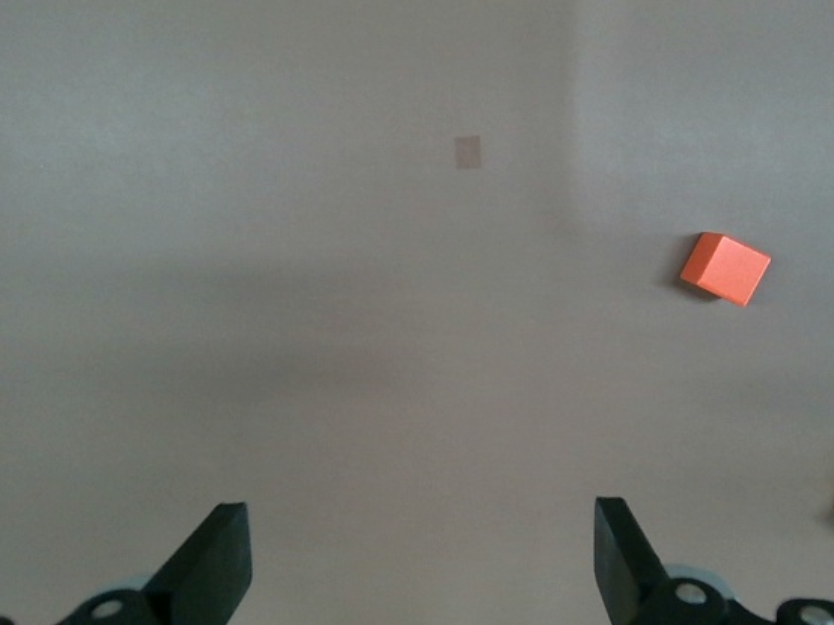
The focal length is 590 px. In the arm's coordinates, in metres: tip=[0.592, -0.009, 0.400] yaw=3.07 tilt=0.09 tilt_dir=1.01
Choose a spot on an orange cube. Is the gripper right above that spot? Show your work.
Orange cube: pixel (723, 267)
Going straight down, the gripper lands at: (469, 284)
Error right in the picture ≈ 0.226 m
Error up in the picture ≈ 0.021 m
Picture right, in the arm's axes = (cos(yaw), sin(yaw)) = (cos(3.07), sin(3.07)) = (-0.997, 0.072)
Picture up, in the arm's axes = (-sin(yaw), cos(yaw)) = (-0.072, -0.997)
Move = error right × picture right + error up × picture up = 0.226 × (-0.997, 0.072) + 0.021 × (-0.072, -0.997) = (-0.227, -0.005) m
Goal = tip + move = (0.592, -0.009) + (-0.227, -0.005) = (0.365, -0.014) m
Distance to move = √((-0.227)² + (-0.005)²) = 0.227 m
Lined up (within 0.02 m)? 0.227 ≥ 0.02, so no
